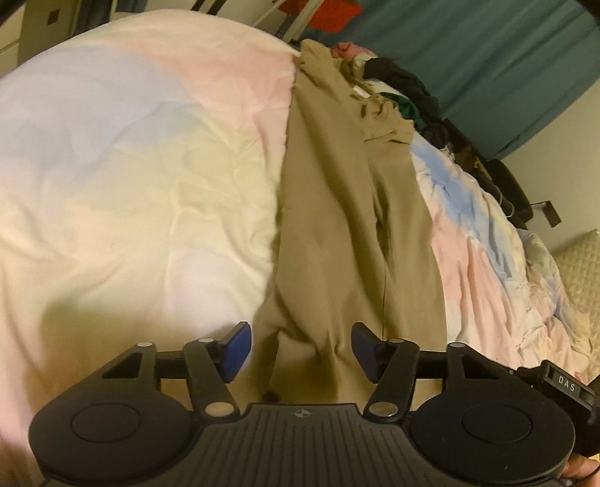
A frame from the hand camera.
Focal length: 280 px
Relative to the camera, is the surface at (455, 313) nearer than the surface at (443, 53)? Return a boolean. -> true
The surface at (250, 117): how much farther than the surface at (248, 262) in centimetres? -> Approximately 8.1 centimeters.
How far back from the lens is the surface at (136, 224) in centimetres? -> That's 16.3 centimeters.
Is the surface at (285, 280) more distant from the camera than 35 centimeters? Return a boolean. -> false
